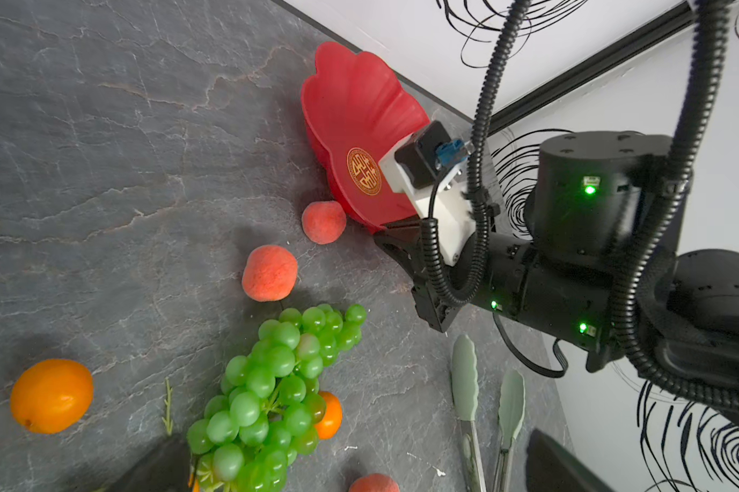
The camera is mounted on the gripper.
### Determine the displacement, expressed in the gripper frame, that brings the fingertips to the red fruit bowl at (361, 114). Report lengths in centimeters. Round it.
right: 1, then up: 2, then forward: 42

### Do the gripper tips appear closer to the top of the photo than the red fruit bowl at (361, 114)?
no

